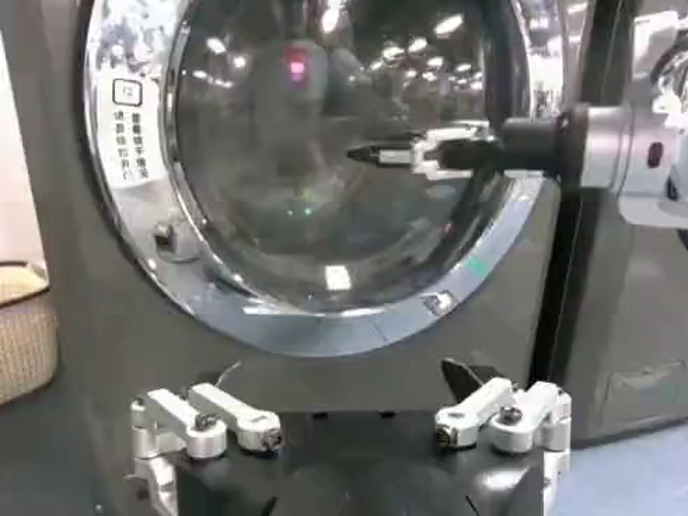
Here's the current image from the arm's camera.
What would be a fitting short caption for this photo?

Robot arm at a laundry machine's round door

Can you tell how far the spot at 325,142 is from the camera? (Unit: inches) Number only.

21.3

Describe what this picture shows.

A robot arm reaches in from the right in front of the round glass door of a dark grey laundry machine, with white-and-black gripper parts at the bottom and a woven-looking basket at the left.

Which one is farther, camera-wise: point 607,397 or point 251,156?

point 607,397

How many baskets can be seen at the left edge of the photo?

One

